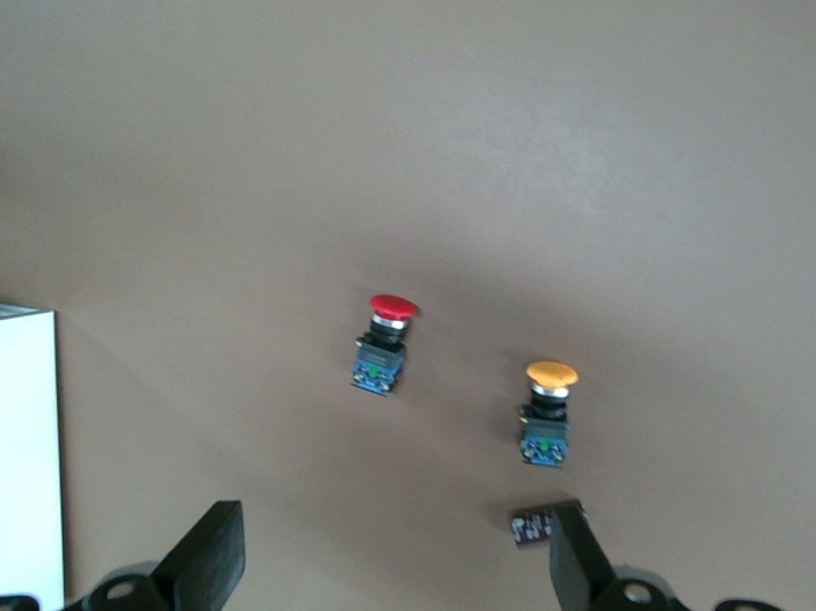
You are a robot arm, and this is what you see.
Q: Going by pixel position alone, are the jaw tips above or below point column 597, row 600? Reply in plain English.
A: In the image, the jaw tips are above point column 597, row 600.
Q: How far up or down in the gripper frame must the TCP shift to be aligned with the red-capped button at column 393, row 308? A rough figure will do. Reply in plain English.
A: 2 inches up.
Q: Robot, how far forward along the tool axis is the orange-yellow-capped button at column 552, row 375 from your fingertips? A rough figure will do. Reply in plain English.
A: Roughly 10 inches.
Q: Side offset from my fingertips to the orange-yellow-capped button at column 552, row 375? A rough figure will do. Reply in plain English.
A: Estimate: 4 inches right.
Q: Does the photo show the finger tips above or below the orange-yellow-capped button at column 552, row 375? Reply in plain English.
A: The finger tips appear below the orange-yellow-capped button at column 552, row 375 in the photo.
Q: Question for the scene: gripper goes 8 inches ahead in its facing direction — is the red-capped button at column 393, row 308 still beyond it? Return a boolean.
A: true
